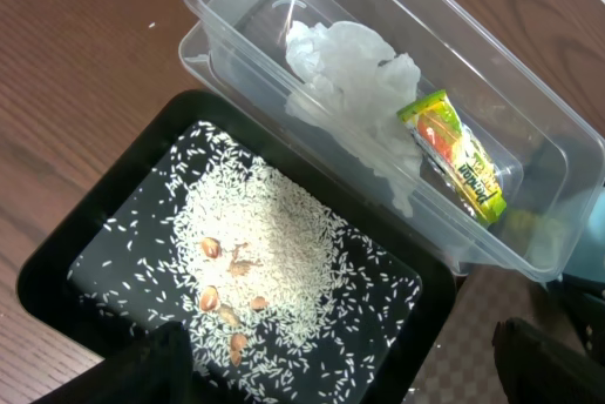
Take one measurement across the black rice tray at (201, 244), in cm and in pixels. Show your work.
Actual size ≈ 28.5 cm
Edges: (95, 187), (407, 385)
Apparent size = sqrt((407 - 95)^2 + (385 - 187)^2) = 370 px
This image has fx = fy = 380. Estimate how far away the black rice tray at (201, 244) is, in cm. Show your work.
Depth = focal length * actual size / apparent size = 380 * 28.5 / 370 = 29.3 cm
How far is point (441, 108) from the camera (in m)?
0.352
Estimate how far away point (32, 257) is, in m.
0.252
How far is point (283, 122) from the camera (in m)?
0.318
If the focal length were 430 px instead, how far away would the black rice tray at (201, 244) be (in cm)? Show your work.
Depth = focal length * actual size / apparent size = 430 * 28.5 / 370 = 33.1 cm
